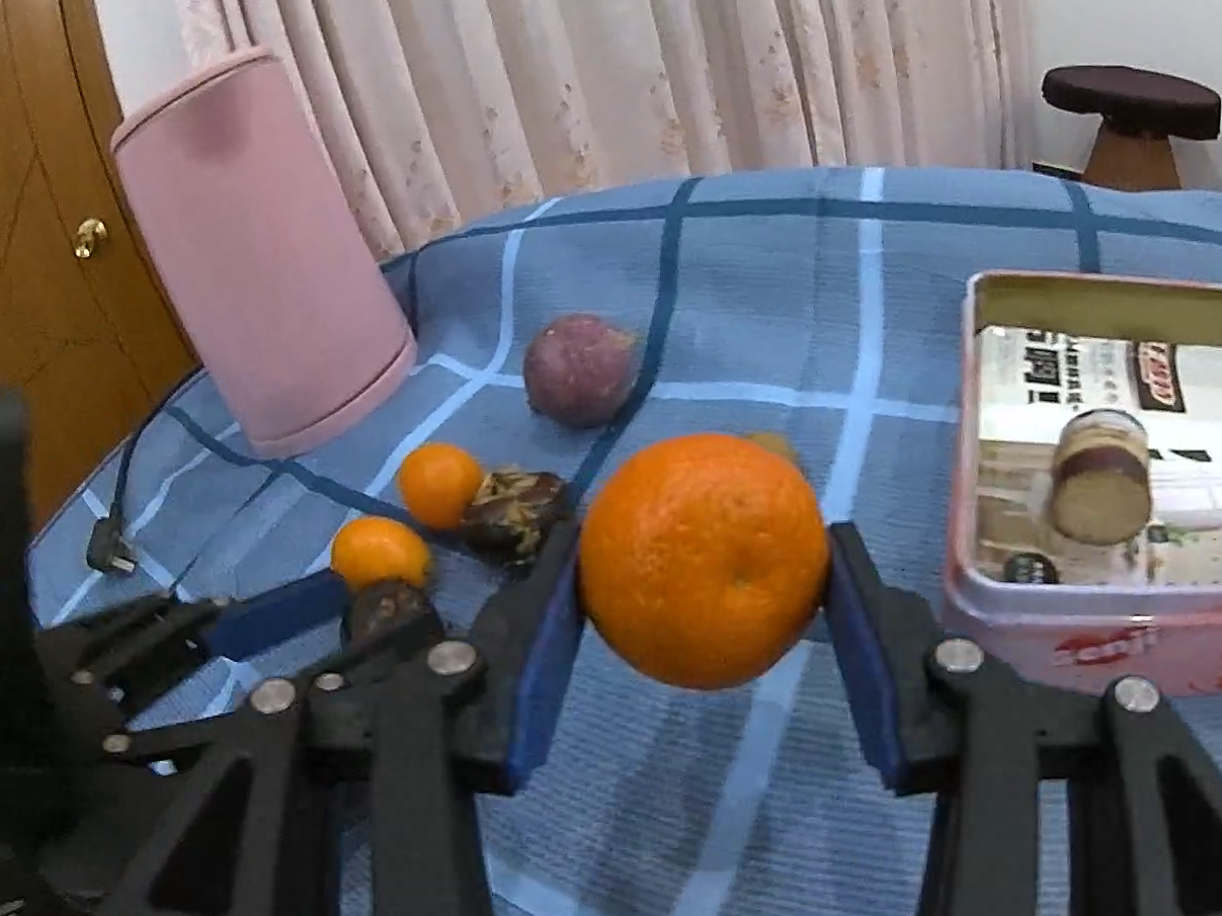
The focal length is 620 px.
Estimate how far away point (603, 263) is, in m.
0.334
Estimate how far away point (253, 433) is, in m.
0.312
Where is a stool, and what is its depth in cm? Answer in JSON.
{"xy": [1143, 108], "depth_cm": 133.3}
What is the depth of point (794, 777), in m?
0.134
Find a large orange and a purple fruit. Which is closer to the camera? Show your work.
Large orange: at (705, 556), depth ≈ 9.6 cm
Purple fruit: at (580, 359), depth ≈ 25.5 cm
Depths: 9.6 < 25.5
Closer: large orange
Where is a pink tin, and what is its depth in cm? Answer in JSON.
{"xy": [1188, 638], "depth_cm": 10.5}
